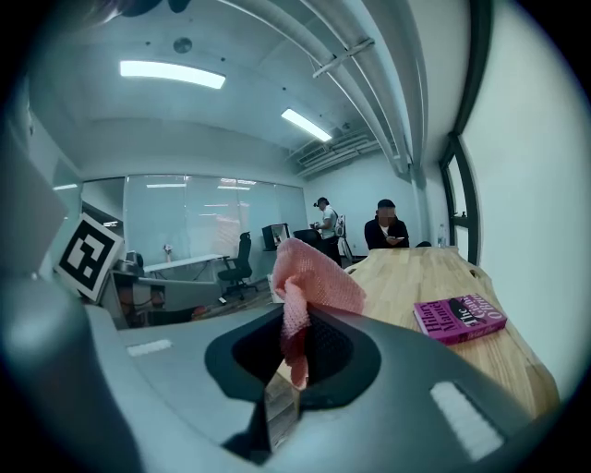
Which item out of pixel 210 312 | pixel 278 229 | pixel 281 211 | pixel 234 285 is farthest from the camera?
pixel 281 211

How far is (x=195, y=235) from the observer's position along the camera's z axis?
2.217 m

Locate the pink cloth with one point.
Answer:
[310,281]

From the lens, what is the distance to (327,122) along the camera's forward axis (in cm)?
250.5

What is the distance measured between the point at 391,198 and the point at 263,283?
3.449 metres

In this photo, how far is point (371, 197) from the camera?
3113 millimetres

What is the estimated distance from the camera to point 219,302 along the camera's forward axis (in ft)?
6.697

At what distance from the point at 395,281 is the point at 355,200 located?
126.98 inches

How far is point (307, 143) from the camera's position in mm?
2913

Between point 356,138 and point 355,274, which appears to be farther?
point 356,138

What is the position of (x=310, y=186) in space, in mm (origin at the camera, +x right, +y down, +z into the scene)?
(416, -1553, 4314)

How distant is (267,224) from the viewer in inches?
132.60

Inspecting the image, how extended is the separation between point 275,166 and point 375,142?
2564 mm

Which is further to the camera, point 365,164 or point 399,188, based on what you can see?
point 365,164

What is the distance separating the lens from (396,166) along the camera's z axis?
2.175 metres

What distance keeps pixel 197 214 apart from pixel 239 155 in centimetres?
168.0

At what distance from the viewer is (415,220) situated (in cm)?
249.4

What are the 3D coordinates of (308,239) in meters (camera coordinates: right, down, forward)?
(0.116, 0.056, 1.441)
